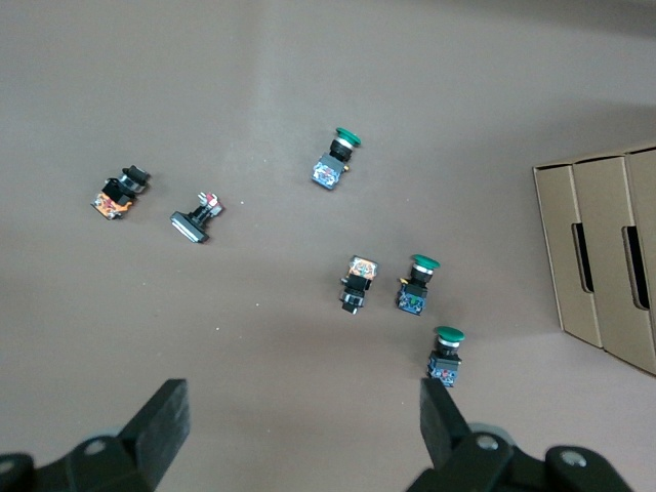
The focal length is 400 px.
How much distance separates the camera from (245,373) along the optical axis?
0.574 meters

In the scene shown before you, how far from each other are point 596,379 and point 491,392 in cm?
15.5

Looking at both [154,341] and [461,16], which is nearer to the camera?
[461,16]

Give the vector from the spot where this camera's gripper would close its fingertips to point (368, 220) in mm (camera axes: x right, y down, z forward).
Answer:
(63, -97, 388)

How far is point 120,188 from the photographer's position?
51.7cm

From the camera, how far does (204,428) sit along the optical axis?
582mm

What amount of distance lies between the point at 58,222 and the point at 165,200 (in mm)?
155

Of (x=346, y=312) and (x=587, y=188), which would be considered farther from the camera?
(x=346, y=312)

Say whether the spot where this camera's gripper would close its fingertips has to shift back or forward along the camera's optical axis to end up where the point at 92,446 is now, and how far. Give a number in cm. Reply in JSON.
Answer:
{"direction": "back", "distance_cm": 5.9}

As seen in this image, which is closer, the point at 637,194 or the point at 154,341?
the point at 637,194

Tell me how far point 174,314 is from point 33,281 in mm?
206

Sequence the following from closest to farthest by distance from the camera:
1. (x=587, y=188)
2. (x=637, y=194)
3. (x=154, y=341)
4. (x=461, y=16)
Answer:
(x=637, y=194), (x=587, y=188), (x=461, y=16), (x=154, y=341)

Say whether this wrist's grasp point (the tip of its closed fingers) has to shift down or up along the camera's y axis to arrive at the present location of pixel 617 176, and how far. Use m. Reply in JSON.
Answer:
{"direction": "up", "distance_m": 0.131}

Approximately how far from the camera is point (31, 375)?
572 millimetres

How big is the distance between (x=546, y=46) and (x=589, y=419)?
53.8 cm

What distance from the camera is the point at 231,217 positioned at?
551 millimetres

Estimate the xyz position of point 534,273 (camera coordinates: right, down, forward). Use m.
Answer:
(0.289, 0.036, 0.560)

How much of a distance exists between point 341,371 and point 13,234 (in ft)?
1.646

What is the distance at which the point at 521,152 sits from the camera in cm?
54.4

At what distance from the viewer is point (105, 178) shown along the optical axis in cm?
54.5

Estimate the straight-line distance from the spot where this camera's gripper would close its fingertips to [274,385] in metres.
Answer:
0.441

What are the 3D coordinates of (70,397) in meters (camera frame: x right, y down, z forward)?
(-0.381, 0.219, 0.575)

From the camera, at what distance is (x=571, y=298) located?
52.5 centimetres

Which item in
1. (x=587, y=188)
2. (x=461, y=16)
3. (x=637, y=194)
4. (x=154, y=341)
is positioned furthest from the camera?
(x=154, y=341)

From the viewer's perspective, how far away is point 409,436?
58.4 centimetres

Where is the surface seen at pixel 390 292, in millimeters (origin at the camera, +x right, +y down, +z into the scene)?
(84, 64, 562)

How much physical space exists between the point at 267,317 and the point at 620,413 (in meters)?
0.540
